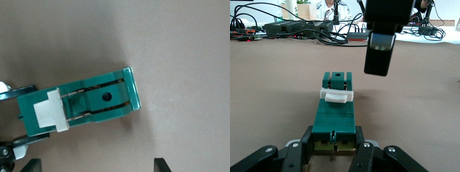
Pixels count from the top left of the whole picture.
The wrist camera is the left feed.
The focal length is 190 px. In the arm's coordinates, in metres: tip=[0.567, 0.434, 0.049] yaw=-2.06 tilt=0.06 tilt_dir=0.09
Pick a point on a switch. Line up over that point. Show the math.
Switch: pixel (86, 105)
Going straight down, the gripper lands at: (102, 143)
Offset right in the image ≈ -0.012 m
Offset up in the image ≈ 0.048 m
Image right, in the arm's axes = (cos(yaw), sin(yaw)) = (cos(-2.06), sin(-2.06)) = (-0.470, -0.883)
Image up, in the arm's axes = (-sin(yaw), cos(yaw)) = (0.883, -0.470)
Move = offset right × image right + offset up × image up = -0.012 × (-0.470, -0.883) + 0.048 × (0.883, -0.470) = (0.048, -0.012) m
Goal = tip + move = (0.567, 0.434) + (0.048, -0.012) = (0.615, 0.422) m
Length of the move = √(0.048² + (-0.012)²) = 0.049 m
Already lined up (within 0.02 m)? 0.049 ≥ 0.02, so no
